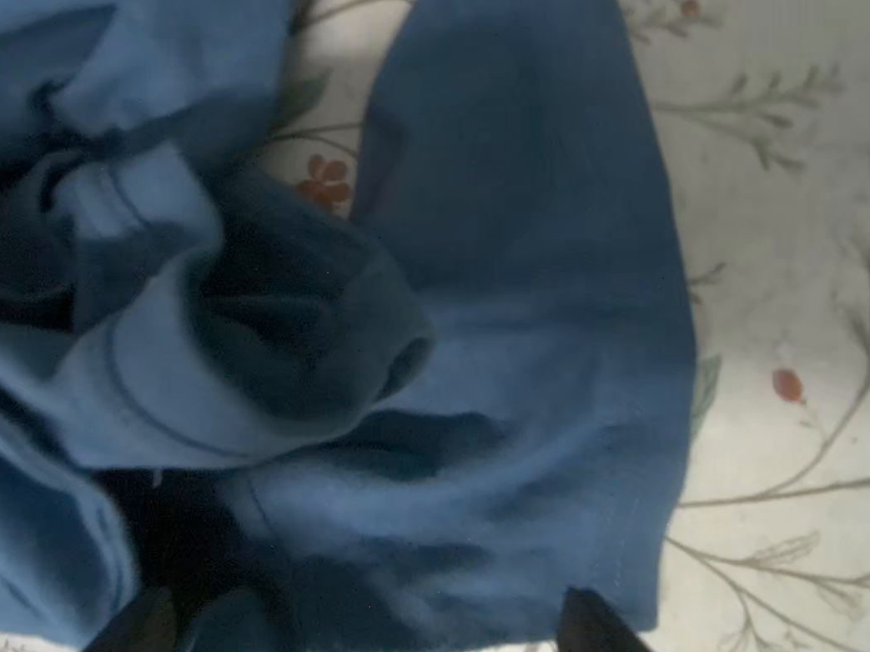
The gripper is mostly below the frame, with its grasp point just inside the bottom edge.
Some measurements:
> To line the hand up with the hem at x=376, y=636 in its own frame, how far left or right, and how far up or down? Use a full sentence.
In the gripper's own frame, pointing the fingers straight at the hem at x=376, y=636 calls for a shift of 0.3 cm right and 5.3 cm down.
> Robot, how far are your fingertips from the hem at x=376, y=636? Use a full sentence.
The hem at x=376, y=636 sits 6.3 cm from the gripper's fingertips.
